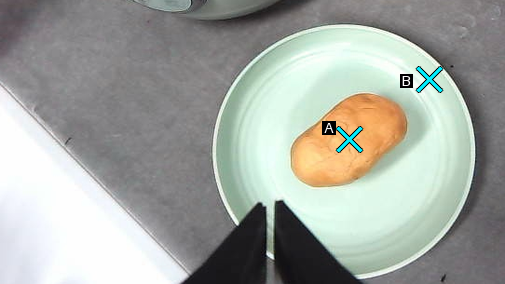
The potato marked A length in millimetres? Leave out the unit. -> 89
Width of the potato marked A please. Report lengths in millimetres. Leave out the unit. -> 50
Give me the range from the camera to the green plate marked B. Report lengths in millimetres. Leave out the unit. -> 333
